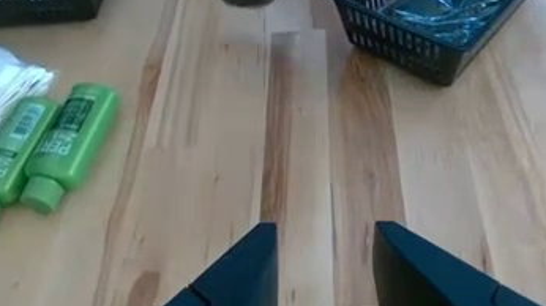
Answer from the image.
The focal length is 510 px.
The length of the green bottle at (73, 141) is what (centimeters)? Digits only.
9.7
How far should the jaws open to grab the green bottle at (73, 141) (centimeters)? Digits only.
3.8
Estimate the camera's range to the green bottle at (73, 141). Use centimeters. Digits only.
34.1
